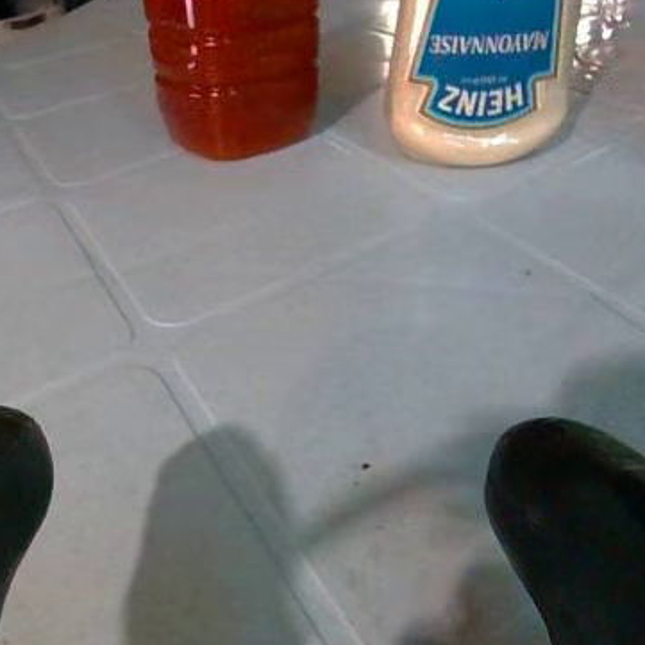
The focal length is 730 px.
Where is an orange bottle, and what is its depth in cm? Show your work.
Pixel: (231, 36)
Opposite edges: (156, 67), (315, 67)
Size in pixels = 315 − 156 = 159 px
Physical size ≈ 5.7 cm
Depth = focal length × physical size / size in pixels = 730 × 5.7 / 159 = 26.2 cm
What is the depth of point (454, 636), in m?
0.12
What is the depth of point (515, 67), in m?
0.22
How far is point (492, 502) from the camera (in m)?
0.10
